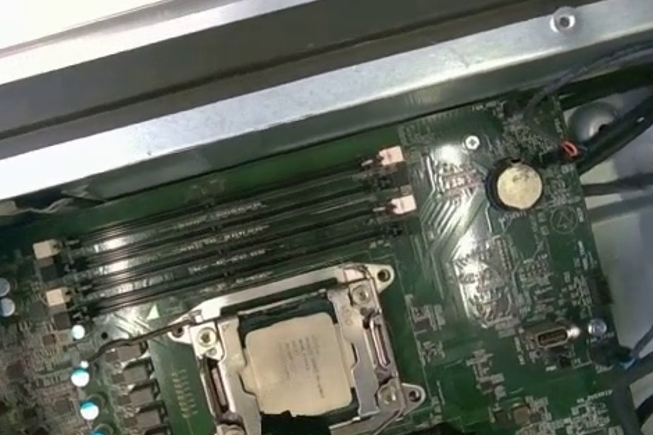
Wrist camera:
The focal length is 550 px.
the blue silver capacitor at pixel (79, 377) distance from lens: 9.4 inches
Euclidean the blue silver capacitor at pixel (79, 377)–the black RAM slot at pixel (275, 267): 3.8 inches
